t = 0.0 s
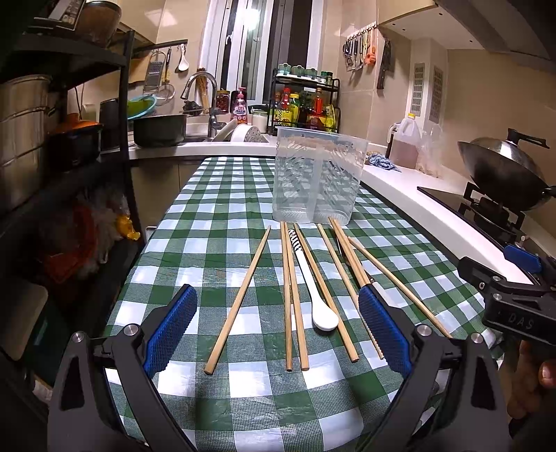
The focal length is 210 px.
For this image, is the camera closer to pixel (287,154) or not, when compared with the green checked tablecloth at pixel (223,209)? yes
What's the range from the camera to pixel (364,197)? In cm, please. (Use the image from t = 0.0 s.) ~52.2 cm
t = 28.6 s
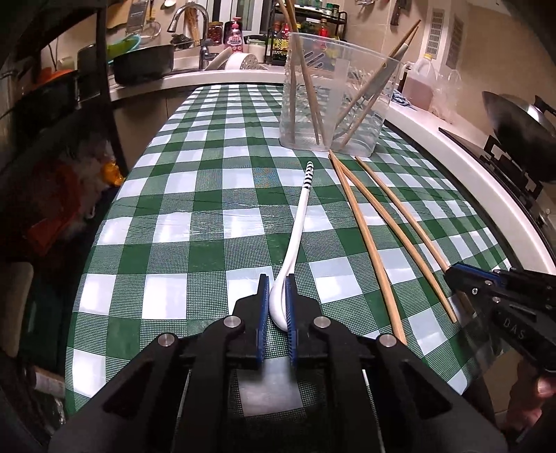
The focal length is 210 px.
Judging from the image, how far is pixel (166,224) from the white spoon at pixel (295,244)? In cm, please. ~10.5 cm
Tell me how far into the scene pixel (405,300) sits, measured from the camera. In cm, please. ~13.1 cm
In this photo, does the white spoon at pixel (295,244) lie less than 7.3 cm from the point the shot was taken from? no
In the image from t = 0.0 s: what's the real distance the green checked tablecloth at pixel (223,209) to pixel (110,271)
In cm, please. ~59.2 cm
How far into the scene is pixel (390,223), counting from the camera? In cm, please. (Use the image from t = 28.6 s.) ~18.5 cm
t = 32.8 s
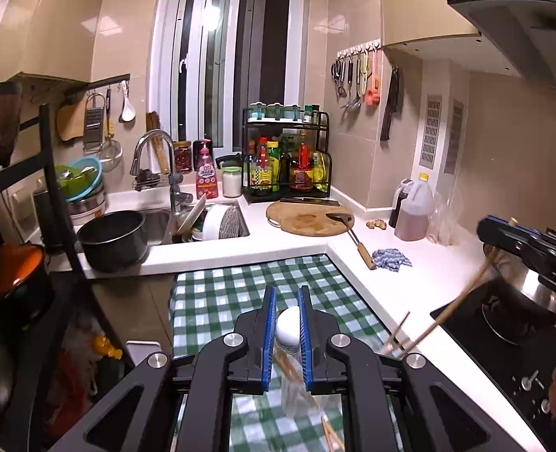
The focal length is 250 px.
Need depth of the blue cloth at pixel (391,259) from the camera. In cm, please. ~66.4 cm
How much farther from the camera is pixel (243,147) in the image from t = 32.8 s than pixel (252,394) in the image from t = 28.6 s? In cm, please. 102.4 cm
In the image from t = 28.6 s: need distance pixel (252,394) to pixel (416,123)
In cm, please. ~49.4 cm
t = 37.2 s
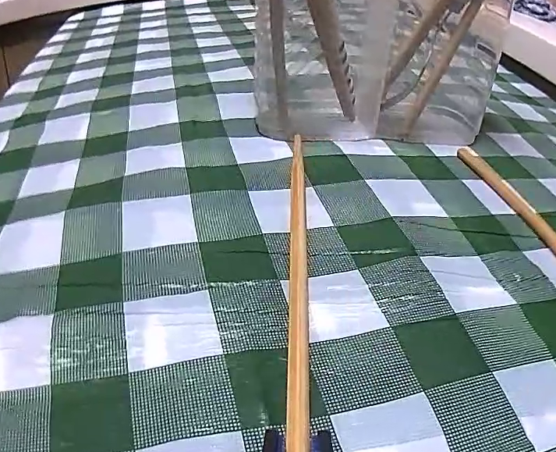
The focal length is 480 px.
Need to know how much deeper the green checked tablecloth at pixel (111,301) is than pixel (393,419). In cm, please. ~3.5 cm
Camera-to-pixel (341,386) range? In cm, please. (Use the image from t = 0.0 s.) ~12.9 cm
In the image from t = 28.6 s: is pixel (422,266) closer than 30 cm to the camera yes
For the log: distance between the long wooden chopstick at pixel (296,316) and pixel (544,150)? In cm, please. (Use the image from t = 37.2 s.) ~24.5 cm
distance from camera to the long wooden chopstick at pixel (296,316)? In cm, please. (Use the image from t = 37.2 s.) ~15.6 cm
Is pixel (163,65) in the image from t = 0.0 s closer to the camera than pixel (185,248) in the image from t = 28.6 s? no
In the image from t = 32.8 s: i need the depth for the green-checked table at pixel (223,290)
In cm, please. ~64.7 cm
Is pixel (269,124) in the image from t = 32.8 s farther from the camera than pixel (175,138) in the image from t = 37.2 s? yes
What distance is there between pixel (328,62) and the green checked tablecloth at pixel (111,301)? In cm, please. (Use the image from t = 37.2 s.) ~16.9 cm
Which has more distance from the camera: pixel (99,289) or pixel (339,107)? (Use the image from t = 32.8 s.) pixel (339,107)
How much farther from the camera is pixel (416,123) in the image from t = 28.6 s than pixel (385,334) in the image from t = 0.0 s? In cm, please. 26.1 cm
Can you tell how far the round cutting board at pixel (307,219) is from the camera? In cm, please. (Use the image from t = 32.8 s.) ~92.2 cm
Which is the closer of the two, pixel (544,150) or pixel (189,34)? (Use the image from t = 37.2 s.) pixel (544,150)
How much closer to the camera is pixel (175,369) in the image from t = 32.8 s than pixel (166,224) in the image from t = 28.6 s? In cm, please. 9.8 cm
